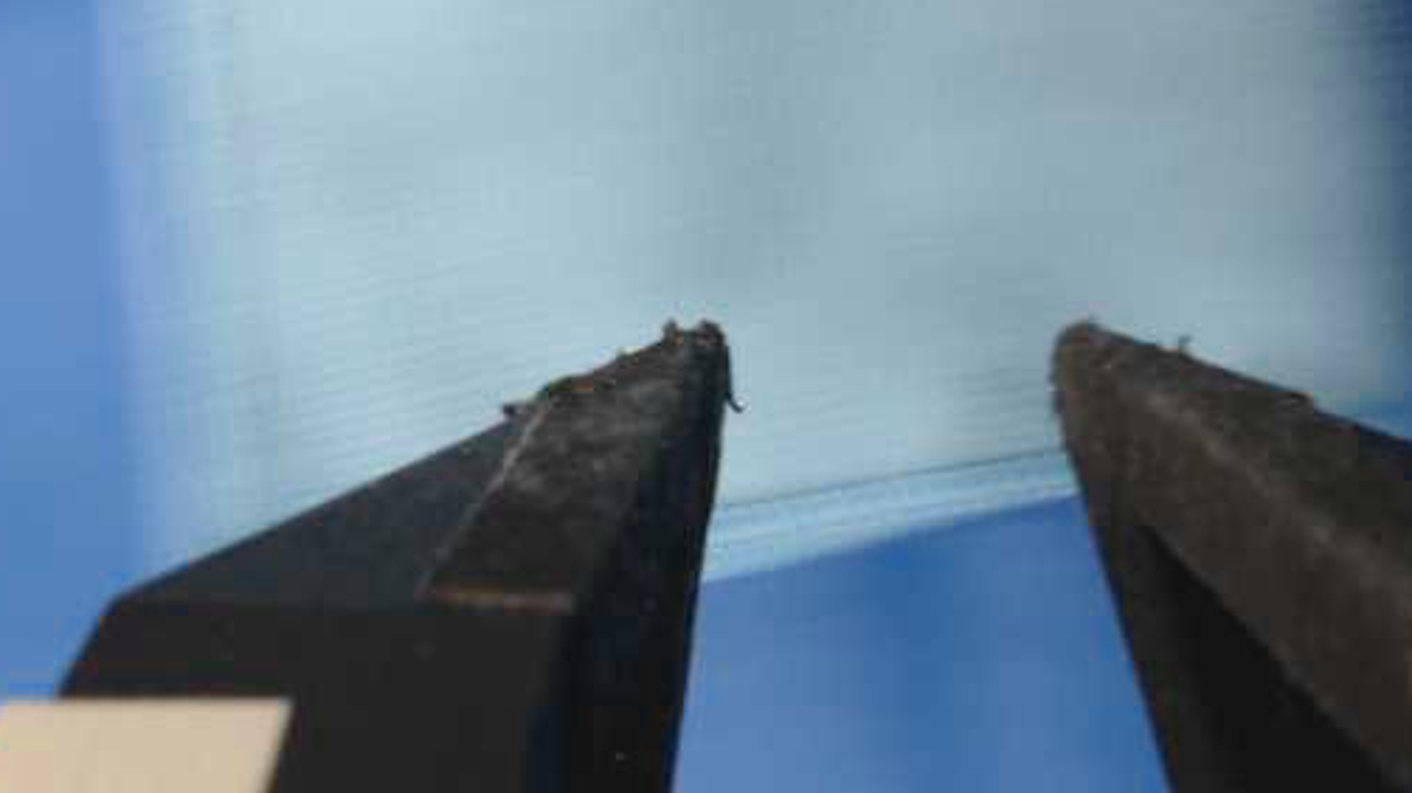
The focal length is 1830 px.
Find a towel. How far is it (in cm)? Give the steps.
Pixel: (777, 4)
Edge pixels: (116, 77), (1385, 77)
Apparent size = 1385 − 116 = 1269 px
Real size ≈ 14.4 cm
Distance = focal length × real size ÷ apparent size = 1830 × 14.4 ÷ 1269 = 20.8 cm
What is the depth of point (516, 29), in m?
0.203
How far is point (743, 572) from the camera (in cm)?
20.3
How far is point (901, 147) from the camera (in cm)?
19.4
